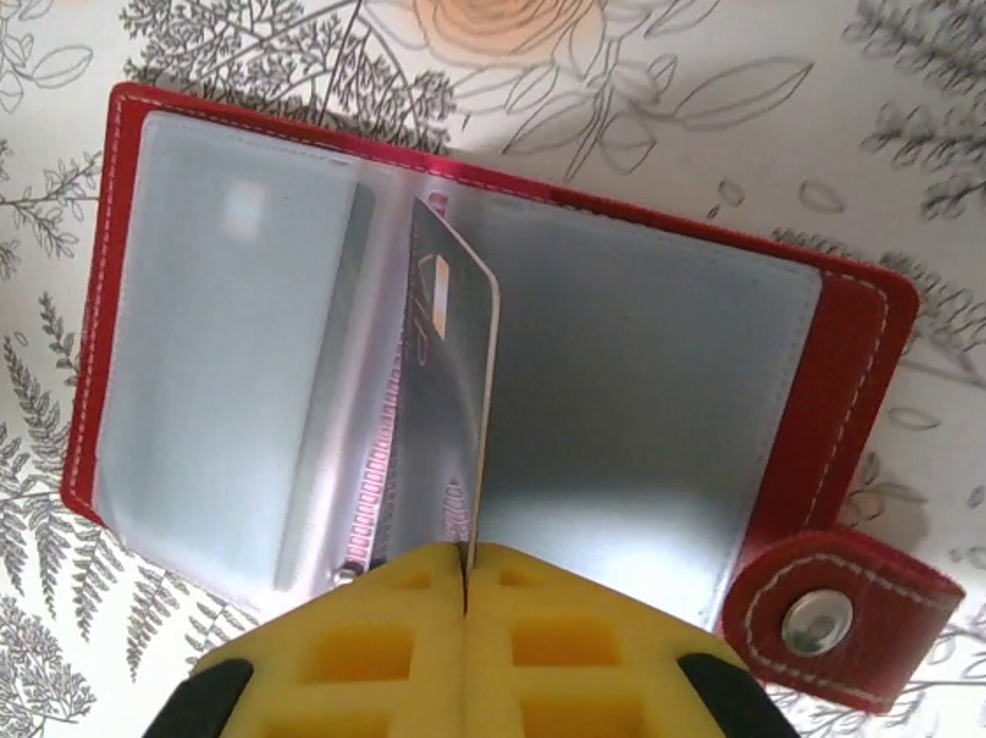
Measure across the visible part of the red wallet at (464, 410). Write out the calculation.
Physical span ≈ 16.1 cm
Edge pixels: (84, 319), (841, 502)
Span in the image = sqrt((841 - 84)^2 + (502 - 319)^2) = 779 px
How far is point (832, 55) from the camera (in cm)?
10.3
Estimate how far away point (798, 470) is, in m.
0.108
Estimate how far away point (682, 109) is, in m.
0.112
